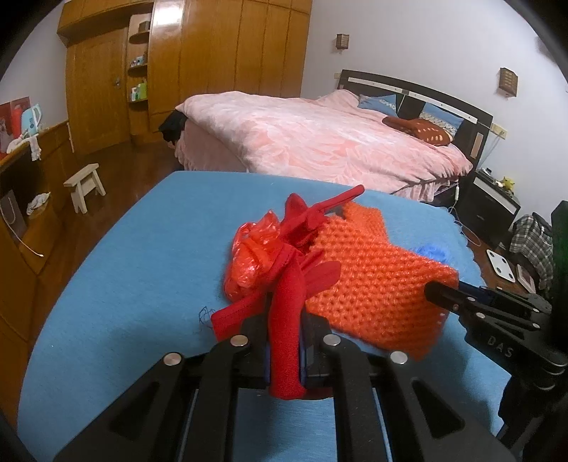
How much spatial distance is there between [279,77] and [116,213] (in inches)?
114.13

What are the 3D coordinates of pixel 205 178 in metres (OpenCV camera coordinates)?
(-0.145, -0.117, 0.370)

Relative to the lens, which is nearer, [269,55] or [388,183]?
[388,183]

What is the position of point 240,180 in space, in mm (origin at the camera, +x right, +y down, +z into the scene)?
(-77, -109, 372)

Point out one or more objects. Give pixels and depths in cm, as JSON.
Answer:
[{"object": "crumpled red plastic bag", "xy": [249, 259], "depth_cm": 16.9}]

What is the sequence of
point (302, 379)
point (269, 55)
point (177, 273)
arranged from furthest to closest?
point (269, 55)
point (177, 273)
point (302, 379)

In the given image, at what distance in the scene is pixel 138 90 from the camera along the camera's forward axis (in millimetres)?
1740

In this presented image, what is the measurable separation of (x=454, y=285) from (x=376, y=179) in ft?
1.727

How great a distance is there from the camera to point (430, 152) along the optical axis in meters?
0.879

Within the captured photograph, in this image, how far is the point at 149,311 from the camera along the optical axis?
16.7 centimetres

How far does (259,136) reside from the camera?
506 mm

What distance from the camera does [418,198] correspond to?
921mm

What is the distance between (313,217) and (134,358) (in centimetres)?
24.0

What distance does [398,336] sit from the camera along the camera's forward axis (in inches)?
6.19

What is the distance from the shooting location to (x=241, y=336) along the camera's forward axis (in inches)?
3.06

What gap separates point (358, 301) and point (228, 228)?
0.177 m

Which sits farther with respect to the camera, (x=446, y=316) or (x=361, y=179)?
(x=361, y=179)

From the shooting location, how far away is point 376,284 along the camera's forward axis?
0.179m
